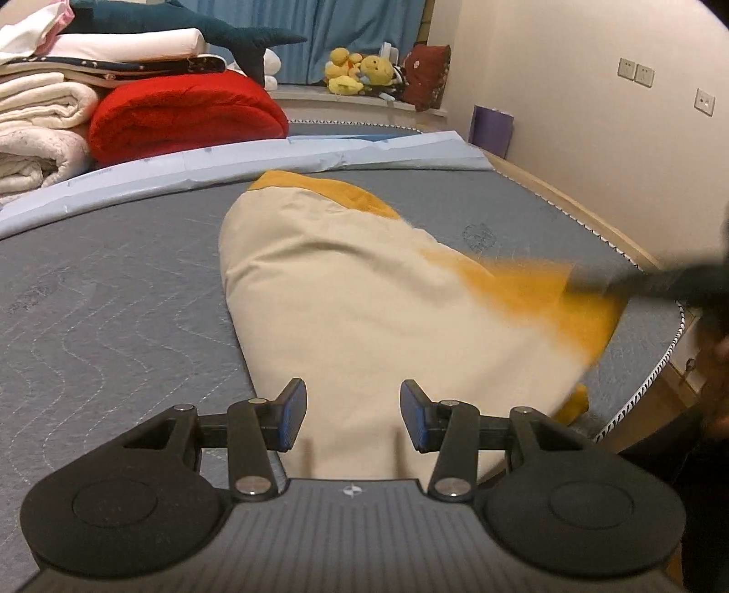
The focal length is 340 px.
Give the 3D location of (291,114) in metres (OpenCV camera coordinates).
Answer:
(-0.289, -0.841, 1.304)

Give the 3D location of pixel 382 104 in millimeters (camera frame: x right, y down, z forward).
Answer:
(128, -984, 1447)

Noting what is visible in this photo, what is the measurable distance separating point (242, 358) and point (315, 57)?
2.138 metres

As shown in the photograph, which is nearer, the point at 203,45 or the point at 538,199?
the point at 203,45

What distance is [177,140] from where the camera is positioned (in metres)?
0.737

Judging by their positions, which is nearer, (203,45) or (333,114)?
(203,45)

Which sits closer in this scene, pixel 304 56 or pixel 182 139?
pixel 182 139

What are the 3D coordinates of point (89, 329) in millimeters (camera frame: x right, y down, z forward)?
(-332, 30, 321)

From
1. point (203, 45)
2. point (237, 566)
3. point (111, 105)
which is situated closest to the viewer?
point (237, 566)

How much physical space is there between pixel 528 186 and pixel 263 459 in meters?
1.308

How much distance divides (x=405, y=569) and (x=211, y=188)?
2.604ft

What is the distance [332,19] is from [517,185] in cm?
167.1

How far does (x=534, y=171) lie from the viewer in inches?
56.38

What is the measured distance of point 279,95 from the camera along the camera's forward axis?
123.6 centimetres

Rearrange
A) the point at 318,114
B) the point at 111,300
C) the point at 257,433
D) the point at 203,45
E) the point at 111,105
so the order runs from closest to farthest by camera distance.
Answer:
1. the point at 257,433
2. the point at 111,300
3. the point at 111,105
4. the point at 203,45
5. the point at 318,114

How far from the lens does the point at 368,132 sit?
1308 mm

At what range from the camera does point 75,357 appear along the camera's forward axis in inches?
11.22

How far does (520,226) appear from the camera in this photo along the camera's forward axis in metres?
0.754

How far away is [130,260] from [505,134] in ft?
5.549

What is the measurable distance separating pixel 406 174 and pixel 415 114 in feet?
2.906

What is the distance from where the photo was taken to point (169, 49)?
630 millimetres

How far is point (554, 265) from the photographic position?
62.0 cm

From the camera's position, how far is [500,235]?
68.8 centimetres
